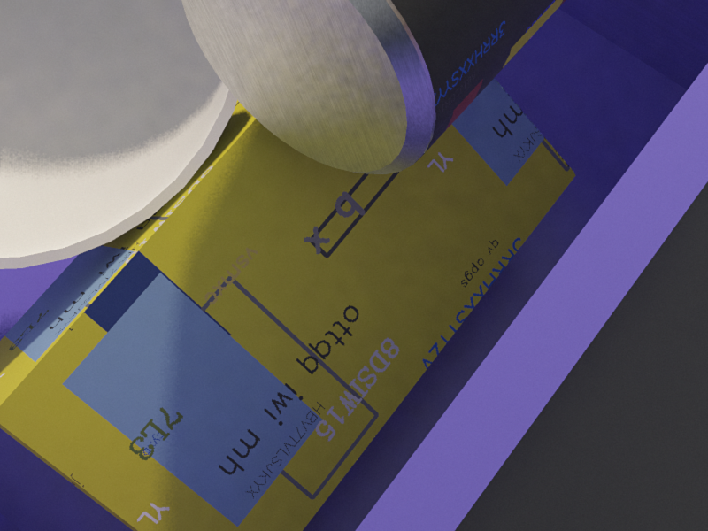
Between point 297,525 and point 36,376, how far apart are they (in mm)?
85

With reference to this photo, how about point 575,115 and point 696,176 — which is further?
point 575,115

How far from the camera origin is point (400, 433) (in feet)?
1.161

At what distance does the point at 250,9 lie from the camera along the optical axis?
9.10 inches

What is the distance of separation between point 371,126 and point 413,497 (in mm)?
88

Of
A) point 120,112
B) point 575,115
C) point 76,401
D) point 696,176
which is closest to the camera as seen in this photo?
point 696,176

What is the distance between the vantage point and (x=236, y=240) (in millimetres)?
281

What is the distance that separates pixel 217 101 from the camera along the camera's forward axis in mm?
292

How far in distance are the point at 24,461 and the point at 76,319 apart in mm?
110

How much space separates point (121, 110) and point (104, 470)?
11.0 centimetres

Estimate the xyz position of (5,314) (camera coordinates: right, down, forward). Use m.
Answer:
(-0.123, 0.017, 0.369)

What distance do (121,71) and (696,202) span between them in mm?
210

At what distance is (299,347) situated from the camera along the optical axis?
11.45 inches

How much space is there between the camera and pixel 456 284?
0.312 meters

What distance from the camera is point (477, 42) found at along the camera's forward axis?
225mm

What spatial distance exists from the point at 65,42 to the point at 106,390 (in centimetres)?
11.2

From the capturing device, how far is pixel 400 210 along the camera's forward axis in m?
0.302

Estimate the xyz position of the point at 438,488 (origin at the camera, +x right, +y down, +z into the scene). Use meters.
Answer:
(0.015, 0.039, 0.183)

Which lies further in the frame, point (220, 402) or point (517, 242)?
point (517, 242)

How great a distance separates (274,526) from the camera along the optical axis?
0.953 feet

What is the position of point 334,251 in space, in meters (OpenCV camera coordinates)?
(-0.005, -0.004, 0.294)

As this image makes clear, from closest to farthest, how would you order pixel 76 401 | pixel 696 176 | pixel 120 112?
pixel 696 176
pixel 76 401
pixel 120 112

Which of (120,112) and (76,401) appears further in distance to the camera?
(120,112)
